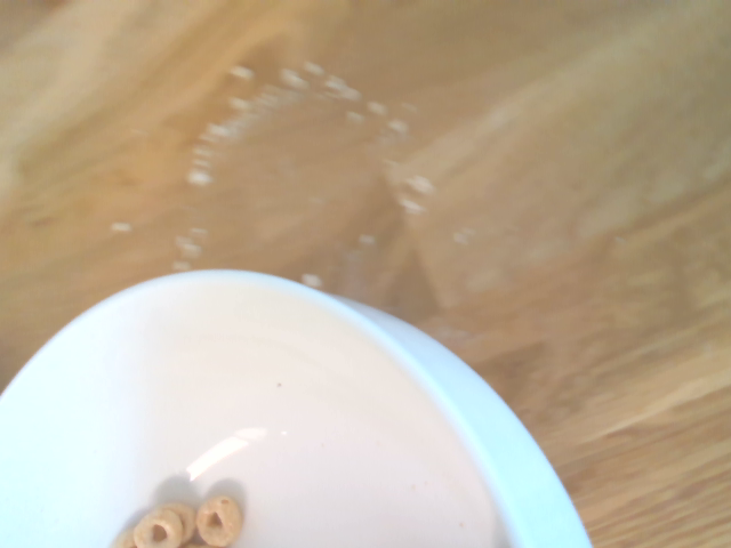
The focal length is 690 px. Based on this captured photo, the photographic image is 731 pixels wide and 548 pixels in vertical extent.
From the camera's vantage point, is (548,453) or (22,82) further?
(22,82)

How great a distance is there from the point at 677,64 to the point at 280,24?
13.6 cm

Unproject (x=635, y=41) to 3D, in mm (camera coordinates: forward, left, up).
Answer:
(199, -76, 65)

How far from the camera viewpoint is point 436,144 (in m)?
0.218

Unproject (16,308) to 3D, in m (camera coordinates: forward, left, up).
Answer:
(0.280, 0.141, -0.016)

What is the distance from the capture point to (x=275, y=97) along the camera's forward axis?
0.813 feet

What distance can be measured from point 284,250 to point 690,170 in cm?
12.5

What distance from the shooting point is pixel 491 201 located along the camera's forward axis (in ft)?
0.679

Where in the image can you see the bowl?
[297,434]

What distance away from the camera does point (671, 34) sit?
0.195m

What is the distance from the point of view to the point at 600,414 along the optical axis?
7.18 inches

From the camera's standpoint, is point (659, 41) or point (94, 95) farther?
point (94, 95)

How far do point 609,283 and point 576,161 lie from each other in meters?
0.037

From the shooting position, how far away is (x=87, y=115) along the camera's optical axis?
28.6 centimetres

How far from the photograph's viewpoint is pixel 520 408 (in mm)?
191

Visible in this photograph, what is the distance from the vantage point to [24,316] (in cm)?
27.8

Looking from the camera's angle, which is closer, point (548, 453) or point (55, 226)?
point (548, 453)

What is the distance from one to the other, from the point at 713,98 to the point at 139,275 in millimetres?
196
